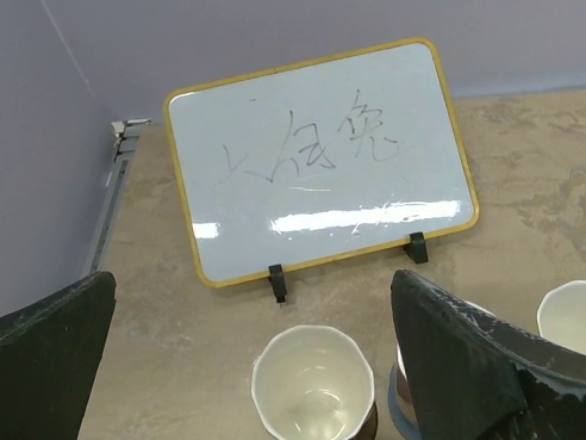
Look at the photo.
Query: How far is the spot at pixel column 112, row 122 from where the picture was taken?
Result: Roughly 69.6 centimeters
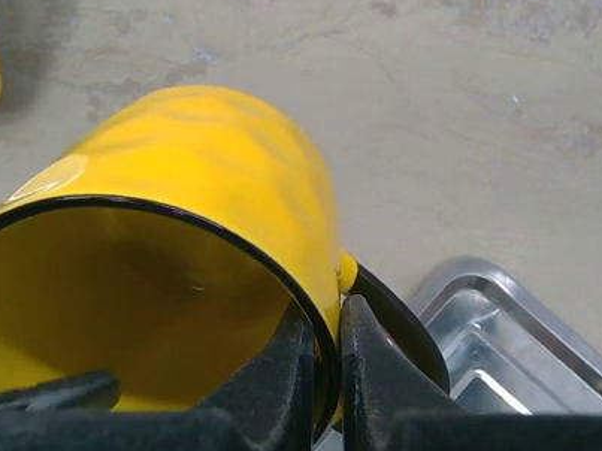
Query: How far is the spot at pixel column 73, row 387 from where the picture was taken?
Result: Roughly 11.4 centimeters
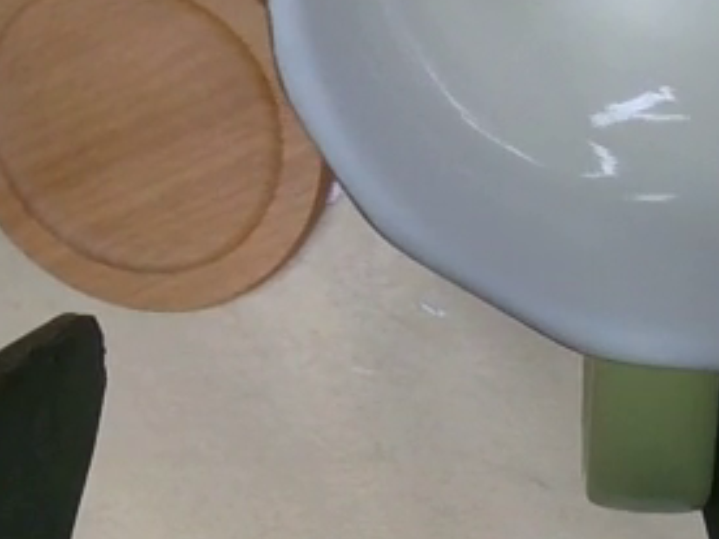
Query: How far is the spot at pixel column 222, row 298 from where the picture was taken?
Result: Roughly 24.2 centimeters
